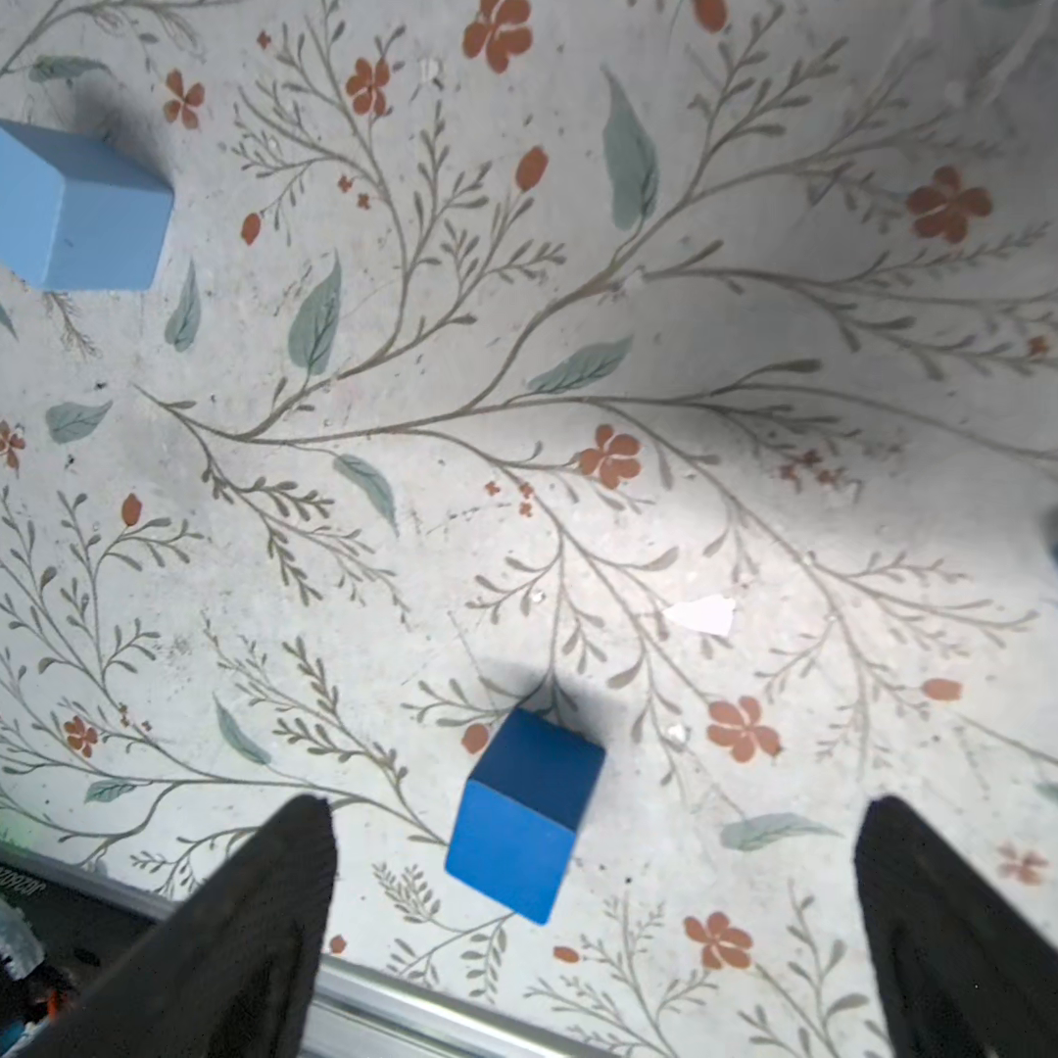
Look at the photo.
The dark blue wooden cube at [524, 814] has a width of 2.9cm.
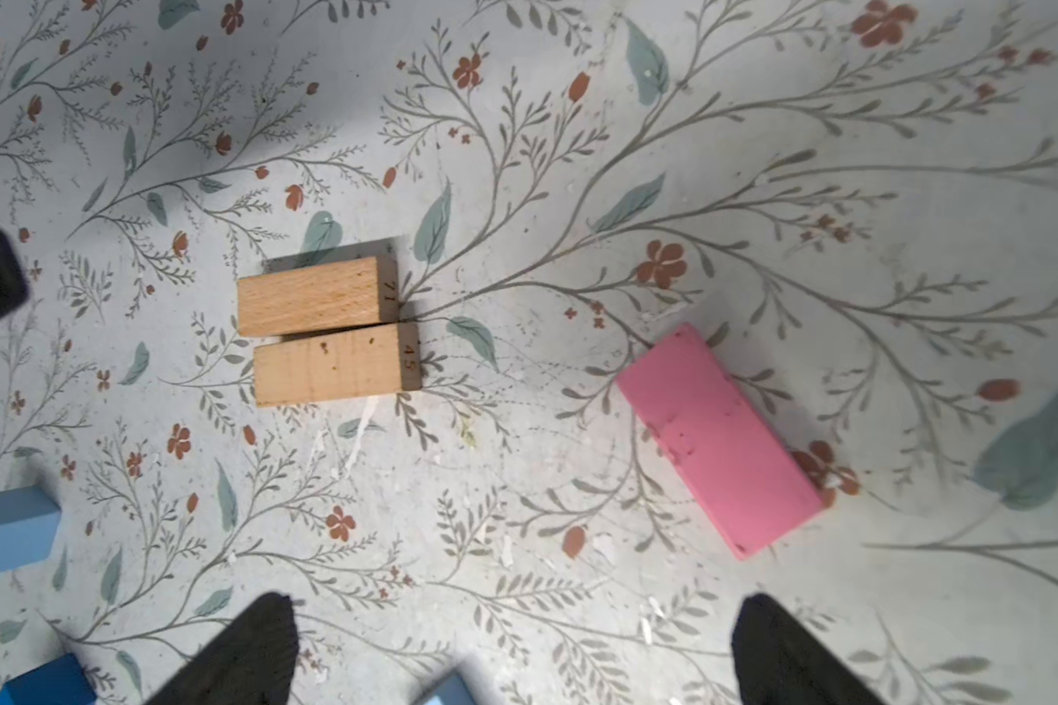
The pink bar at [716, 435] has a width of 2.8cm.
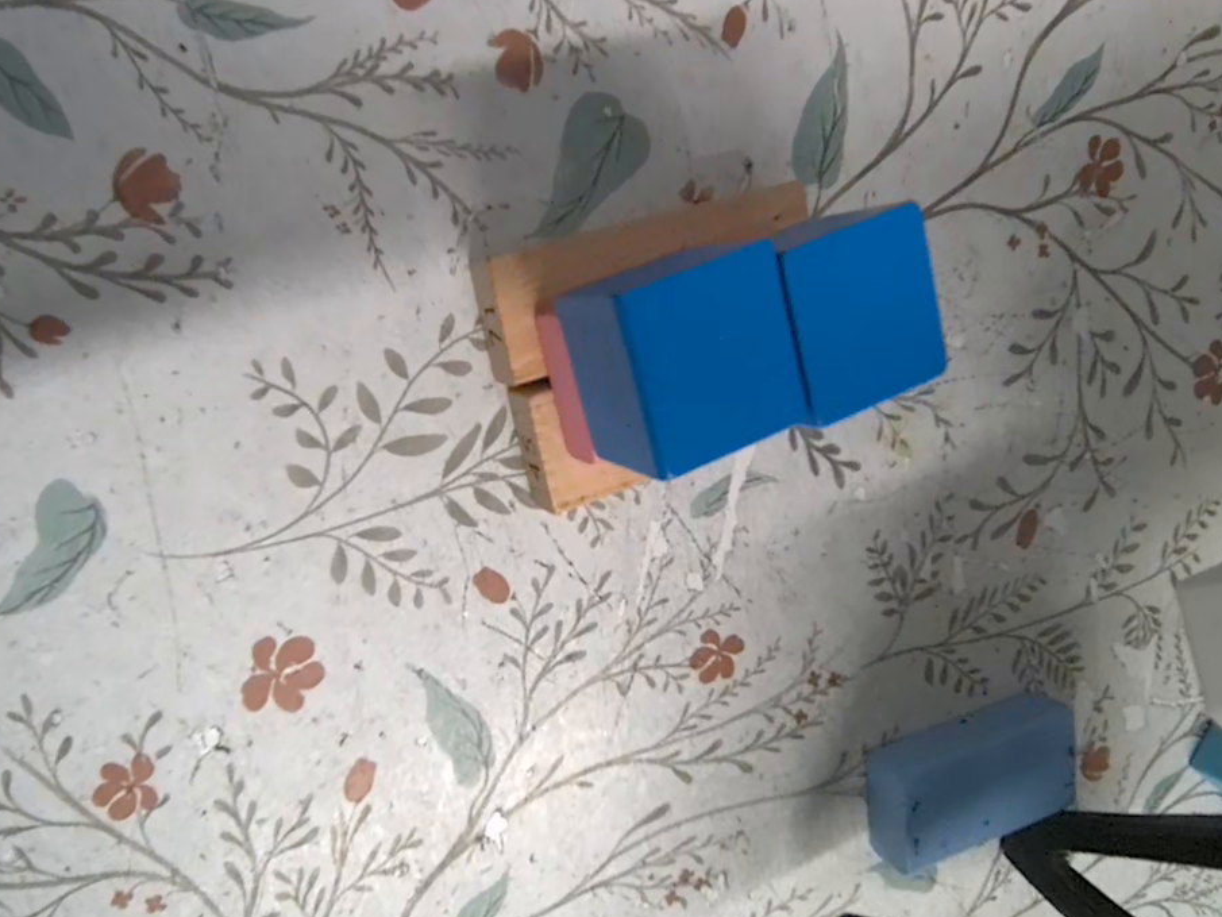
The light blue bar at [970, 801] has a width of 3.3cm.
